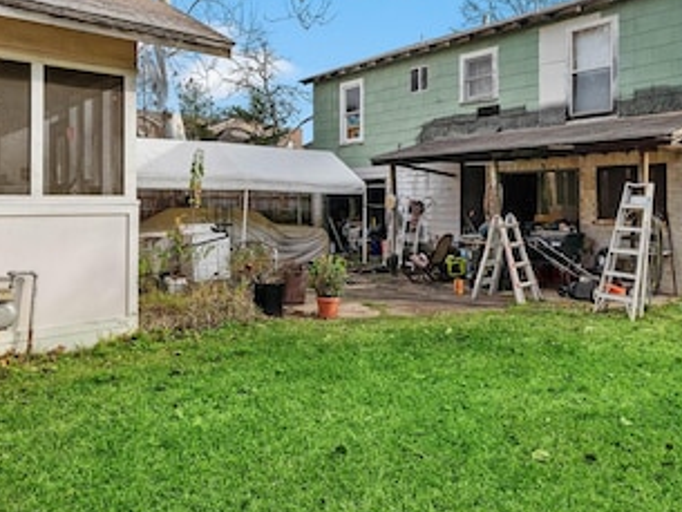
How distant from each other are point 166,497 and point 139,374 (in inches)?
96.3

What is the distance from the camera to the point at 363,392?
490cm

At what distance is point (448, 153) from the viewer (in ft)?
34.9

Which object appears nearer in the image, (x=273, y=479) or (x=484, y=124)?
(x=273, y=479)

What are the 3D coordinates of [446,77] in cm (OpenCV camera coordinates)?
(247, -416, 1310)

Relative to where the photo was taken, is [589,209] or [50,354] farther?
[589,209]

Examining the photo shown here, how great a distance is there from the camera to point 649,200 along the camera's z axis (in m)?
7.56

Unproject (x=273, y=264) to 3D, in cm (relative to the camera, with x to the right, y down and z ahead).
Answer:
(-104, 10, 1014)

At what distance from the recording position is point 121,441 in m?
4.09

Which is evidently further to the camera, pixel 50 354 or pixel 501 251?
pixel 501 251

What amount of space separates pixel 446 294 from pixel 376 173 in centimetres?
578

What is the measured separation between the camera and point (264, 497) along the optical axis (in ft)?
10.7

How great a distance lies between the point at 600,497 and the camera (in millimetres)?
3044

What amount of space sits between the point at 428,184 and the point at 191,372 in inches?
354

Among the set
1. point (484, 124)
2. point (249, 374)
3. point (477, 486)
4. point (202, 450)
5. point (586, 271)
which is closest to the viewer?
point (477, 486)

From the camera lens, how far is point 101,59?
6.41m

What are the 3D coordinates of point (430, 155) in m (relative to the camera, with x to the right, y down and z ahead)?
(1.76, -1.95, 11.05)

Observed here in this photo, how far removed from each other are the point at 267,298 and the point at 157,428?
397cm

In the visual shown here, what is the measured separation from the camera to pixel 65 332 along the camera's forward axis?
21.3 feet

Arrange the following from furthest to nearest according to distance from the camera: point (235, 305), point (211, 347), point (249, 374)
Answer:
point (235, 305)
point (211, 347)
point (249, 374)

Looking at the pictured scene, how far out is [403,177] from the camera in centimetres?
1417

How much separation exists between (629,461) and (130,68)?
6.03 m

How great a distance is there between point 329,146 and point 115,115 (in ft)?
34.8
